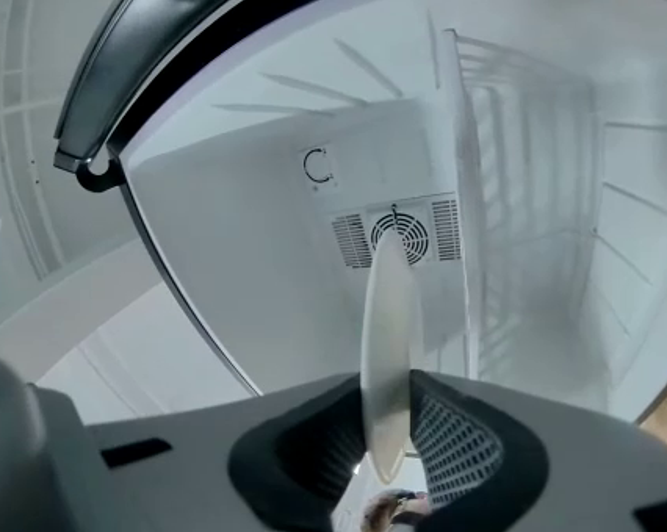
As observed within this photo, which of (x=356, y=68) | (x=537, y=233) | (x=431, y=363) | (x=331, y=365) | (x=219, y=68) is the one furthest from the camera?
(x=331, y=365)

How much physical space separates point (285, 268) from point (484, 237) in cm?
26.5

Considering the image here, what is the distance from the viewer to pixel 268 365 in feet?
0.899

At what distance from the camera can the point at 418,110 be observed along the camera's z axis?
0.738 feet

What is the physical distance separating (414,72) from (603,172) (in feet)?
0.742

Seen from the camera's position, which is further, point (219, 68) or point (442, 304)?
point (442, 304)

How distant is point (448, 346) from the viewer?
1.082ft

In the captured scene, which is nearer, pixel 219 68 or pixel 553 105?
pixel 219 68

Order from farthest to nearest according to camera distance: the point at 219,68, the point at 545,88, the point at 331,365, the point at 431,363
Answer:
the point at 331,365
the point at 431,363
the point at 545,88
the point at 219,68

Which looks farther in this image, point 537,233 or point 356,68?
point 537,233

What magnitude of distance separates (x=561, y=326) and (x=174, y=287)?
0.493 meters

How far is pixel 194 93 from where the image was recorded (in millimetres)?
101

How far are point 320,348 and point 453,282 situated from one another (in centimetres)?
22.4

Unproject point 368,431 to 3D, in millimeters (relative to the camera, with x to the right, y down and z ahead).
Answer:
(12, 71, 90)

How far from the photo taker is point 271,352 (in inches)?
11.05

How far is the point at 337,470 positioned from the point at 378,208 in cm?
28.7

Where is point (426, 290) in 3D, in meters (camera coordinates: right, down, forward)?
(0.142, 0.039, 0.344)

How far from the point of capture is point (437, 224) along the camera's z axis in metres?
0.286

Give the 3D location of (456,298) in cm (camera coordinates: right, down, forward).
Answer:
(18.7, 5.1, 32.8)

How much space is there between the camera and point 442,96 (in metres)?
0.201

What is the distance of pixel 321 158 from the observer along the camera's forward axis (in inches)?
11.97

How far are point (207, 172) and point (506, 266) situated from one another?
1.240ft

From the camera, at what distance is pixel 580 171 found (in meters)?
0.162
